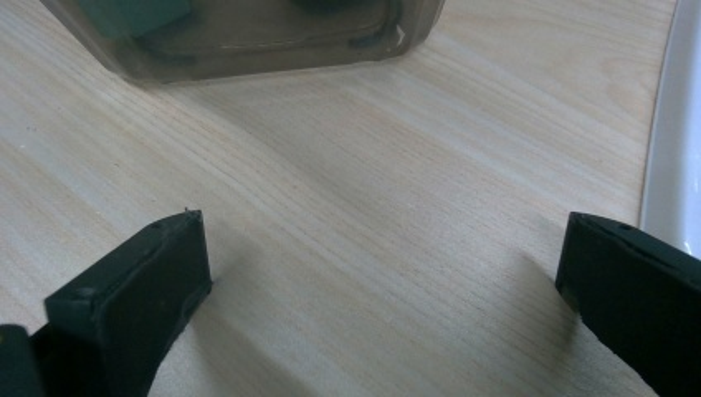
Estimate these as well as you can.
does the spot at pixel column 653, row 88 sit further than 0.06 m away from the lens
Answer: yes
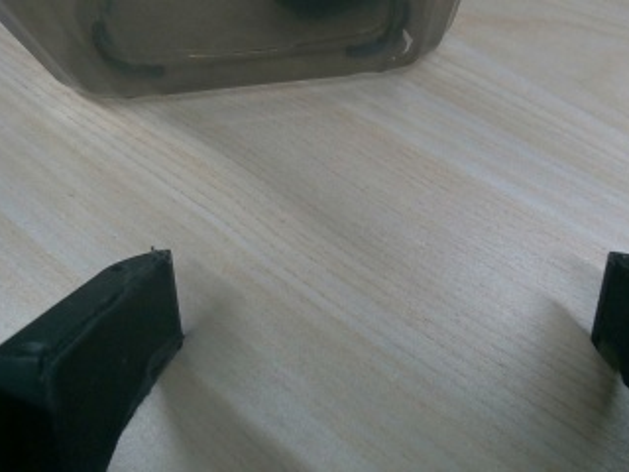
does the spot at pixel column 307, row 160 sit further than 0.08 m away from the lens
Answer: yes
